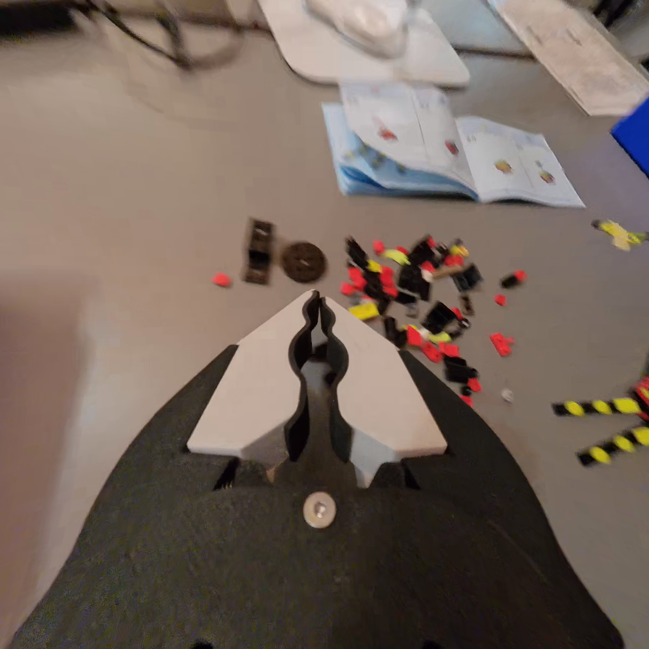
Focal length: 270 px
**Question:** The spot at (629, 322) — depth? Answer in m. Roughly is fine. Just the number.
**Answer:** 0.24

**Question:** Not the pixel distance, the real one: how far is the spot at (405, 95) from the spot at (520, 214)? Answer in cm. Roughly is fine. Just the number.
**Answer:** 15

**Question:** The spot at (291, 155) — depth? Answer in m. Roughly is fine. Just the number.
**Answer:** 0.22

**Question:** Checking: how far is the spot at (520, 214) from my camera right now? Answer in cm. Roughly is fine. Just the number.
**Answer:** 26

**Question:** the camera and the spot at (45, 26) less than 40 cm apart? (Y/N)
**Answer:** Y

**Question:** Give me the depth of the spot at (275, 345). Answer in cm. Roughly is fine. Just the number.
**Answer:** 10

